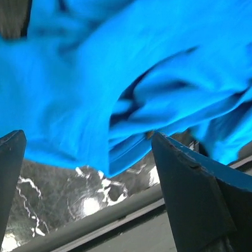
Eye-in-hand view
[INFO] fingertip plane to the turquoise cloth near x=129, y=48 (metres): 0.071
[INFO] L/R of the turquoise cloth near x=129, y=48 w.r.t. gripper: right
